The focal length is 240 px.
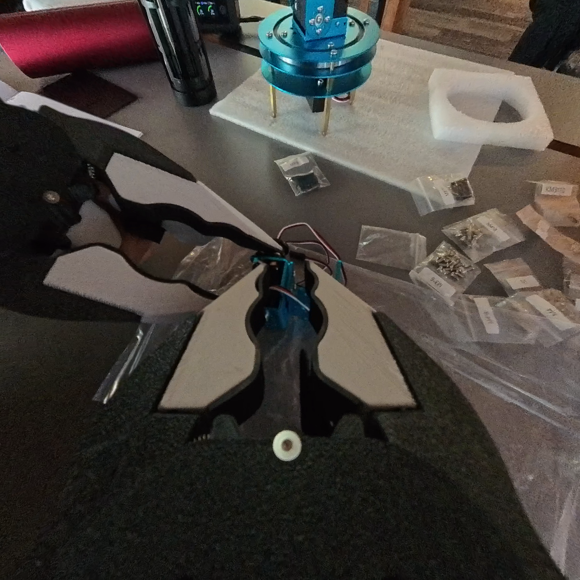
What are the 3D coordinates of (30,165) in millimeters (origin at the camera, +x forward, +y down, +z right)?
(107, -55, -114)

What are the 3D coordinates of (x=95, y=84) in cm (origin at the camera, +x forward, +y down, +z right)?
(34.7, -29.3, -27.7)

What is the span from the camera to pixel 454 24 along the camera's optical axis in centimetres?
197.5

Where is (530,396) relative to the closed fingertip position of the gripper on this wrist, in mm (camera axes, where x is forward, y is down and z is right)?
(15, 88, 166)

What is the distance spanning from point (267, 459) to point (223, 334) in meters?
0.044

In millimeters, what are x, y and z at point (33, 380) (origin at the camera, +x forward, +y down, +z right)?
(180, 67, -190)

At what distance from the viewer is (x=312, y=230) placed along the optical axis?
0.733ft

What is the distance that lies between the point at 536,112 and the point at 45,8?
657mm

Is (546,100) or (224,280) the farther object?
(546,100)

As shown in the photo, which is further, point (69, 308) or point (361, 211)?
point (361, 211)

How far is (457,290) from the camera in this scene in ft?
0.659

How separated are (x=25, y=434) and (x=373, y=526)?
238 mm

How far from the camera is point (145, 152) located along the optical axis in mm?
131

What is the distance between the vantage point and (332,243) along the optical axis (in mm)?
227

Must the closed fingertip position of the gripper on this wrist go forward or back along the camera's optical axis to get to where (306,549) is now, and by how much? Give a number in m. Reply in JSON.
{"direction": "back", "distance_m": 0.113}

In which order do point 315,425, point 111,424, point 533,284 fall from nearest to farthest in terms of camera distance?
point 111,424
point 315,425
point 533,284

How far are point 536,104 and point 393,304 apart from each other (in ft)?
1.016

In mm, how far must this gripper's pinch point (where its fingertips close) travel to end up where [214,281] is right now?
88

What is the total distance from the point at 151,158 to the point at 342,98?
0.944ft

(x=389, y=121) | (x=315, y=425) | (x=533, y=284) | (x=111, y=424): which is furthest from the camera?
(x=389, y=121)

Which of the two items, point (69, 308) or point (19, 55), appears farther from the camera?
point (19, 55)

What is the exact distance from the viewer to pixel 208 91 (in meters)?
0.320

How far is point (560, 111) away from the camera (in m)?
0.301

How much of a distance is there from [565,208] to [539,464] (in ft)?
0.764

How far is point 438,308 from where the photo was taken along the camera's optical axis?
0.195m

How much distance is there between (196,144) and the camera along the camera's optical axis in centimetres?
29.0

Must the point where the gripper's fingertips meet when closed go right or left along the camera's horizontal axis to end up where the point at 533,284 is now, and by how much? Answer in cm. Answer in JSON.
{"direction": "right", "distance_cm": 20.2}
